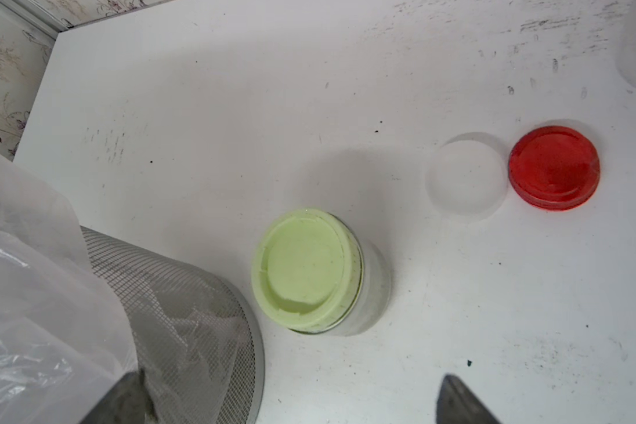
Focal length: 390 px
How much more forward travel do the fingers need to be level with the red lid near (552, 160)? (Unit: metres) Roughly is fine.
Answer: 0.22 m
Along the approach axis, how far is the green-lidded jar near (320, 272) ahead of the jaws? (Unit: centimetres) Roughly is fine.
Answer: 15 cm
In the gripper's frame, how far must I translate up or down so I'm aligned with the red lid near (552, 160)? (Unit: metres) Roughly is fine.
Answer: 0.04 m down
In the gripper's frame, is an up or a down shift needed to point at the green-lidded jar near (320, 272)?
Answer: Down
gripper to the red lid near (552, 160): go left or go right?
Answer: Right
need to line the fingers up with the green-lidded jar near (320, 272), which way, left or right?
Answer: Right
